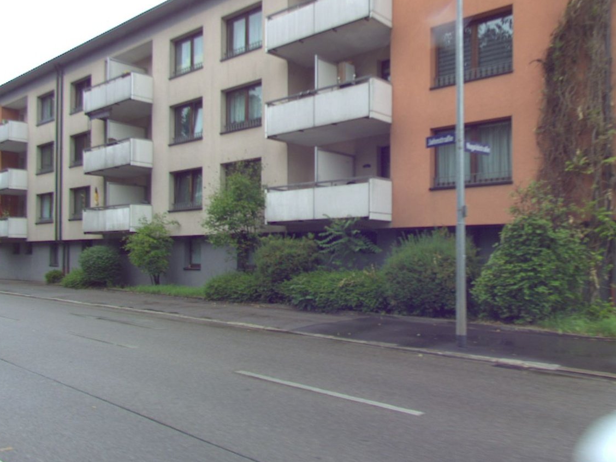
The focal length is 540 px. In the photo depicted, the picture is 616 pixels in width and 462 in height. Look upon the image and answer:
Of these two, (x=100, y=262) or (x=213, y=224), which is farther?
(x=100, y=262)

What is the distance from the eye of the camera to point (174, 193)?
78.8 ft

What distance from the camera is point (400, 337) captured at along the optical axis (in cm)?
1295

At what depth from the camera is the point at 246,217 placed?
1839 centimetres

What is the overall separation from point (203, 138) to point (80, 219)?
446 inches

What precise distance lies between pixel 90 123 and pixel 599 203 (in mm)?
24931

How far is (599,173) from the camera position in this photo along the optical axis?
11.5 metres

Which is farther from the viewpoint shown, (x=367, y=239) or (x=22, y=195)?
(x=22, y=195)

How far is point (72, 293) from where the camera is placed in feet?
80.1

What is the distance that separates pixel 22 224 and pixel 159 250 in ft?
49.6

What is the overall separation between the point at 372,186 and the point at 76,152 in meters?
22.1

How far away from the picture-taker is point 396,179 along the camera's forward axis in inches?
611

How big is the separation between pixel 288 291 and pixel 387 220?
11.5 ft

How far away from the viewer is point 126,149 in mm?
24338

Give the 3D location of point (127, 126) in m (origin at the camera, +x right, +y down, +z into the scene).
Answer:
(-8.32, -4.72, 26.53)

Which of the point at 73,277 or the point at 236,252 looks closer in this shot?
the point at 236,252

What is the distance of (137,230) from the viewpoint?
2321cm

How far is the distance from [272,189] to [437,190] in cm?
575

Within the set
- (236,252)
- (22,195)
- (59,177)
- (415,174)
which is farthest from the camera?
(22,195)

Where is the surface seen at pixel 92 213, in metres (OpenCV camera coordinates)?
(-9.88, -0.76, 26.33)

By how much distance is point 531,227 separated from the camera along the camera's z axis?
10.7m

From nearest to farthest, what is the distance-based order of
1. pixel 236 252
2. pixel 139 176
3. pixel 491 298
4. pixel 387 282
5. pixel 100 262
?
pixel 491 298 < pixel 387 282 < pixel 236 252 < pixel 100 262 < pixel 139 176

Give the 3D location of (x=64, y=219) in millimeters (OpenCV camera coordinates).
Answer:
(-12894, -563, 30590)
